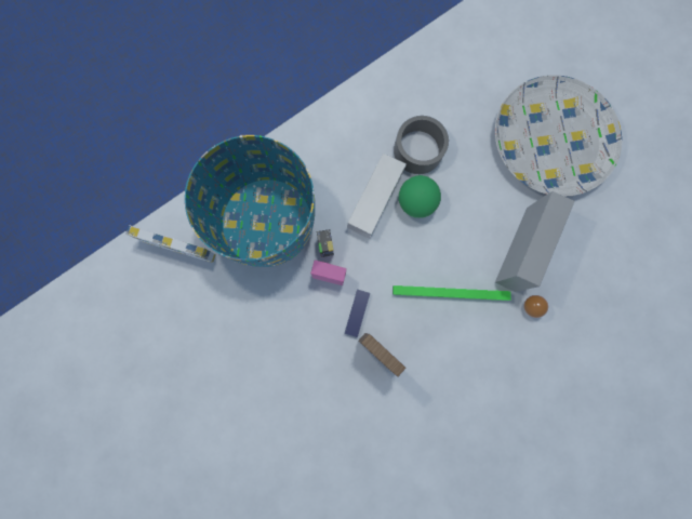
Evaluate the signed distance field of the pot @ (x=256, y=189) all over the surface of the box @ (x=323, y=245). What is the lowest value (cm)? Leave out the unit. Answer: 0.7
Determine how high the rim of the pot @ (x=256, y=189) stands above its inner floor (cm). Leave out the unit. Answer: 16.2
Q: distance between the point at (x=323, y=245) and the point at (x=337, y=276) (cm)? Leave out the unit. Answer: 5.9
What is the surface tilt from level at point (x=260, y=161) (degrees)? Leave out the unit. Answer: 85
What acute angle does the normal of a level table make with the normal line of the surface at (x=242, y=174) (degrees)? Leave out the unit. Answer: 83
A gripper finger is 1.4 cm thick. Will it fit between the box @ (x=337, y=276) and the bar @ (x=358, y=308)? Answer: Yes.
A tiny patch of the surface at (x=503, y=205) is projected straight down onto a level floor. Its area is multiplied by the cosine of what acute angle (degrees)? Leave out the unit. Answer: 0
